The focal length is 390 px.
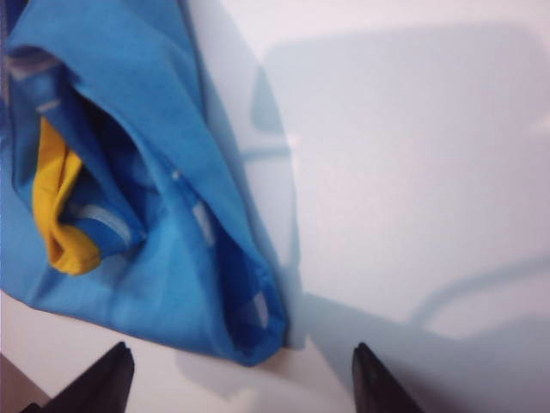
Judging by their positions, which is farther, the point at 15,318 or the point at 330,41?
the point at 15,318

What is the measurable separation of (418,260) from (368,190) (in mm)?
24

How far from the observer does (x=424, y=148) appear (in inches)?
4.23

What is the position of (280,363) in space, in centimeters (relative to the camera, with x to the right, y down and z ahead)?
(0.0, 5.6, 14.0)

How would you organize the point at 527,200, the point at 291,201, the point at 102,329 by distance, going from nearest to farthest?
1. the point at 527,200
2. the point at 291,201
3. the point at 102,329

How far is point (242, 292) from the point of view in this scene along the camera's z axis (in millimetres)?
138

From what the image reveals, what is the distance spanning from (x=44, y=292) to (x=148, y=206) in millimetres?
100

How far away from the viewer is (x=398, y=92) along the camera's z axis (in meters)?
0.110

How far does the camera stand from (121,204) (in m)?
0.167

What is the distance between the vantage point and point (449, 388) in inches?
4.28

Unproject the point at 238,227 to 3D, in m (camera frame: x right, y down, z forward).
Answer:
(-0.013, 0.007, 0.125)

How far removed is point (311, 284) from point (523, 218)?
0.064 metres

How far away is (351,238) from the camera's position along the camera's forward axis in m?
0.121

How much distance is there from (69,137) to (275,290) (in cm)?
9.2

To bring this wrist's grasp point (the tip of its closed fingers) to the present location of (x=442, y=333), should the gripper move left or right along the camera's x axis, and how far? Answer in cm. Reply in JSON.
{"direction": "right", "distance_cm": 5.4}

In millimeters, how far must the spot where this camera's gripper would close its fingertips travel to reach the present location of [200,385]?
82

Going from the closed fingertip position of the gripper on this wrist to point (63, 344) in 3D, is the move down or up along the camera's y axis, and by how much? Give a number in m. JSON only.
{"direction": "down", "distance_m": 0.044}

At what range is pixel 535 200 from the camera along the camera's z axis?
0.310 feet

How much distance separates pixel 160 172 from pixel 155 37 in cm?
4.4

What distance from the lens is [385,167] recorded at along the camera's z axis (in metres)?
0.114

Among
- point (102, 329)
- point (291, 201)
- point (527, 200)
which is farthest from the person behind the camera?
point (102, 329)

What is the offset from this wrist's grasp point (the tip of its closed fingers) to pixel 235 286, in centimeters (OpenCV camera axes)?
(-0.7, -0.9, 4.1)

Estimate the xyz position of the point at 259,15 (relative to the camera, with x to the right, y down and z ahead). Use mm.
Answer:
(-7, -64, 134)

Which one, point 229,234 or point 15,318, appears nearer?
point 229,234

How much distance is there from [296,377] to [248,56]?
0.372 ft

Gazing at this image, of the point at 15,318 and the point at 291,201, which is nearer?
the point at 291,201

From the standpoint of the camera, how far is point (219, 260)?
5.18 inches
